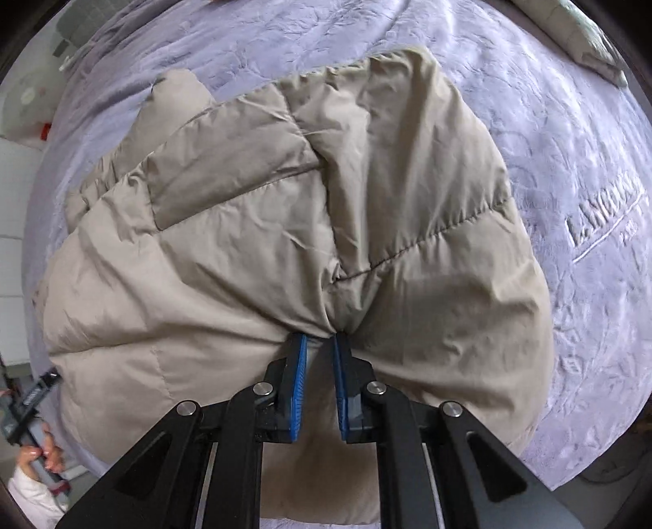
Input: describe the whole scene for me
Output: A beige quilted puffer garment lies bunched up on a round, light purple textured surface with some embossed lettering on the right. A black two-jaw gripper with blue inner pads reaches in from the bottom edge. At the lower left, a person's hand holds another dark device, and a pale folded cloth sits at the top right.
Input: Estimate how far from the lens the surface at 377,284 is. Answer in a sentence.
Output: In camera coordinates, the surface at 377,284 has a depth of 9.8 cm.
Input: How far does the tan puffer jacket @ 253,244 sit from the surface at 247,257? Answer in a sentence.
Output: The Euclidean distance from the surface at 247,257 to the tan puffer jacket @ 253,244 measures 0.5 cm.
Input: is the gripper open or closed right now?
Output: Partly open
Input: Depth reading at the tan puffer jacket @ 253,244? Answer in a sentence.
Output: The distance between the camera and the tan puffer jacket @ 253,244 comes out to 9.6 cm.
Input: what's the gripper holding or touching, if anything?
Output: Looks like a pinch of the beige puffer fabric
